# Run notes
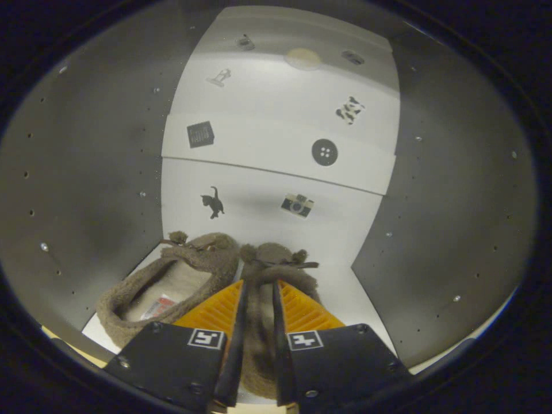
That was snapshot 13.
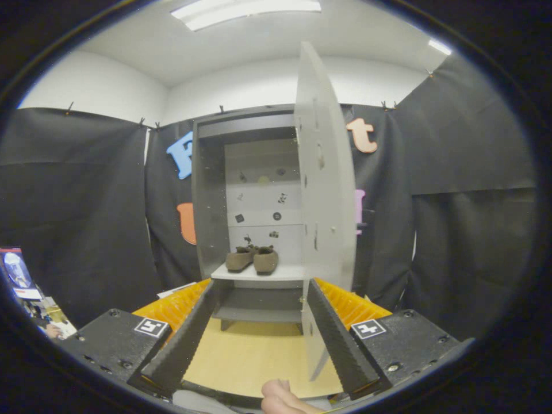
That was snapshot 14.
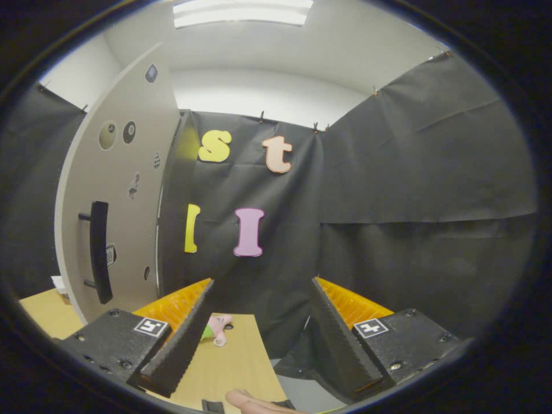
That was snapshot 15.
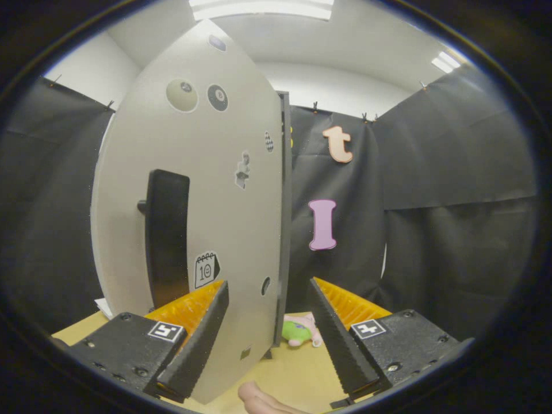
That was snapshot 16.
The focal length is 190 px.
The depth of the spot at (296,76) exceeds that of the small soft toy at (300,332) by 614 millimetres.
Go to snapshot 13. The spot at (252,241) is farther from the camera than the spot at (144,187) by 71 millimetres.
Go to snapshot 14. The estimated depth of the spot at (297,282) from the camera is 798 millimetres.
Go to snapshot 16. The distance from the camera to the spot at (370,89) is 1187 millimetres.
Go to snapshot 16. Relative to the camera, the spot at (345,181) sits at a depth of 1056 millimetres.
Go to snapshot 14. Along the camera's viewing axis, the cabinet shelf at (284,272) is 654 millimetres out.
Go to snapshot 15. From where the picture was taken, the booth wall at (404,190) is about 592 millimetres away.
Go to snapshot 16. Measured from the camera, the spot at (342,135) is 1079 millimetres away.
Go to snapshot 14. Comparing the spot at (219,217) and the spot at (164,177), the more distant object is the spot at (164,177).
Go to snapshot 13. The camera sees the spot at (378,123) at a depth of 230 millimetres.
